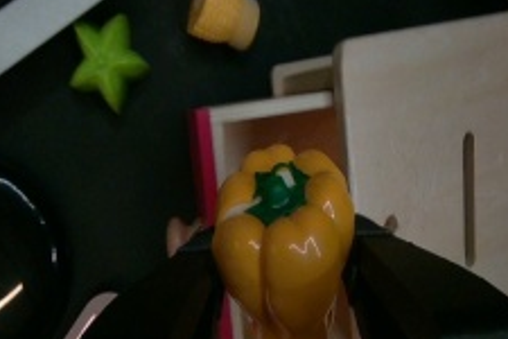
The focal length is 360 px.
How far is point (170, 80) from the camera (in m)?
0.254
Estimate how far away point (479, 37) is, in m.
0.208
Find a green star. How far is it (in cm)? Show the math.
Location: (109, 66)
Edge pixels: (84, 60), (147, 65)
Size in pixels = sqrt((147 - 84)^2 + (65 - 60)^2) = 63 px
True size ≈ 3.7 cm
Depth = focal length * true size / size in pixels = 360 * 3.7 / 63 = 21.1 cm
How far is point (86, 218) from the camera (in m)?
0.248
